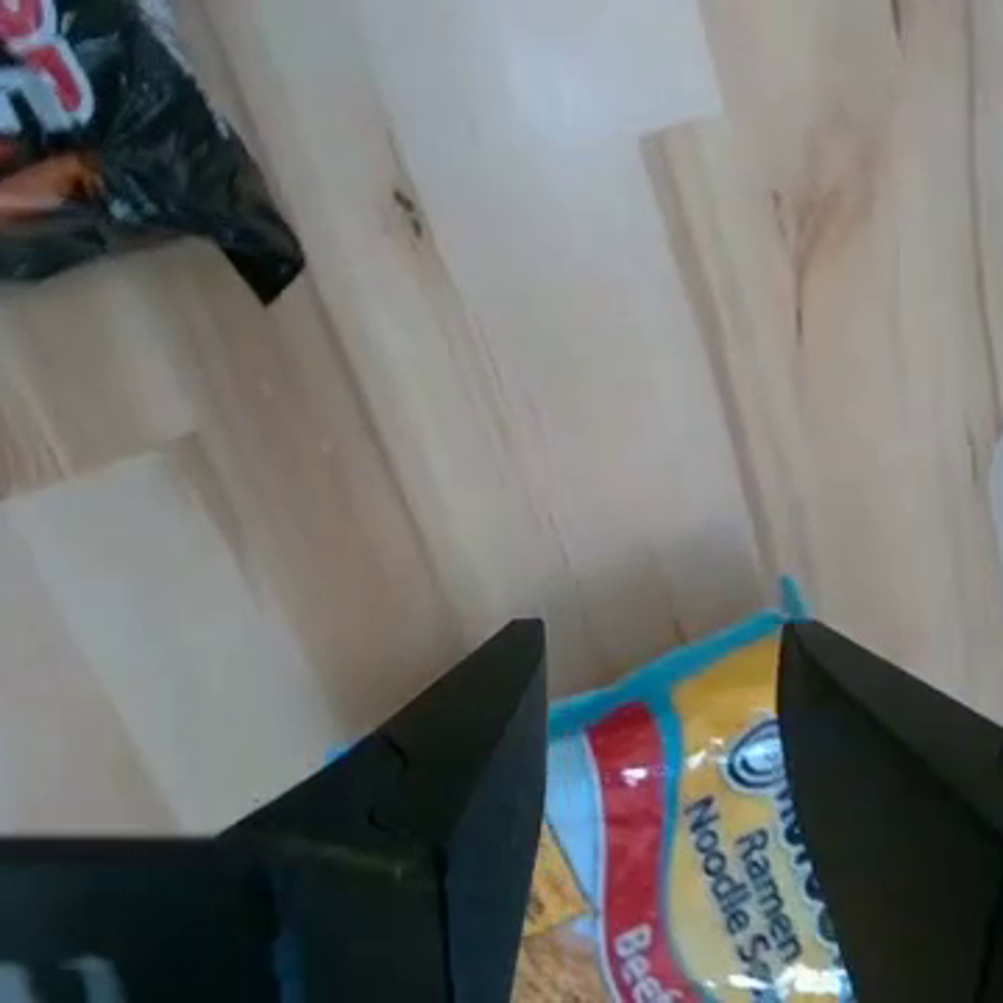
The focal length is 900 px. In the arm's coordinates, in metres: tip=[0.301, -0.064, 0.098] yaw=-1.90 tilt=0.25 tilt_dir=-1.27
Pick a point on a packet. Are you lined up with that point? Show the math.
Packet: at (672, 895)
Where the gripper would land: (539, 491)
Offset right in the picture ≈ 0.026 m
Offset up in the picture ≈ -0.091 m
Picture right, in the arm's axes = (cos(yaw), sin(yaw)) = (cos(-1.90), sin(-1.90)) = (-0.323, -0.946)
Picture up, in the arm's axes = (-sin(yaw), cos(yaw)) = (0.946, -0.323)
Move = offset right × picture right + offset up × picture up = 0.026 × (-0.323, -0.946) + (-0.091) × (0.946, -0.323) = (-0.094, 0.005) m
Goal = tip + move = (0.301, -0.064) + (-0.094, 0.005) = (0.207, -0.059) m
Length of the move = √((-0.094)² + 0.005²) = 0.094 m
Lined up (within 0.02 m)? 0.094 ≥ 0.02, so no
